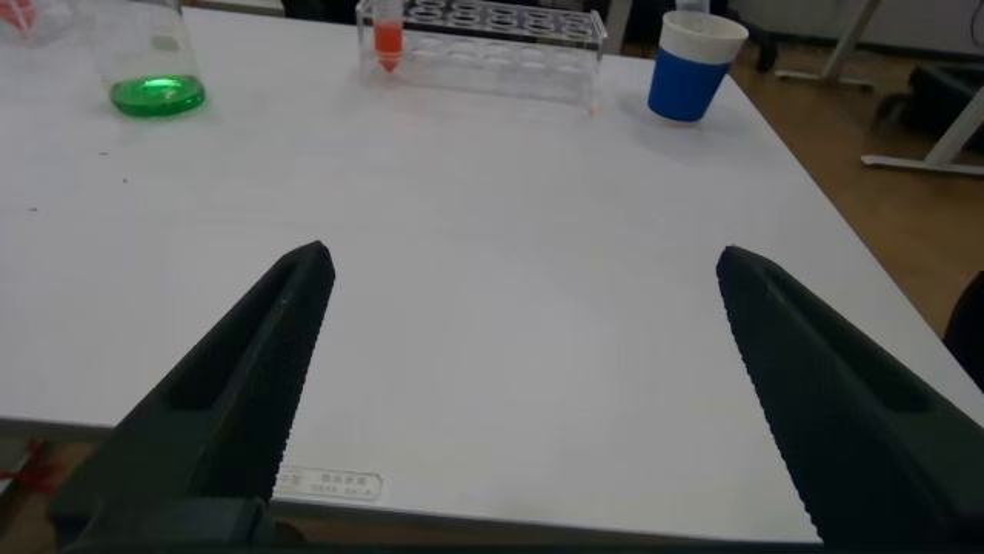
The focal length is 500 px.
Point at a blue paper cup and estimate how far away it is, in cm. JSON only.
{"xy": [701, 37], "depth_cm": 43.4}
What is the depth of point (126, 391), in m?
0.240
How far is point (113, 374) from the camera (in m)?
0.245
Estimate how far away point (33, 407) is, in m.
0.229
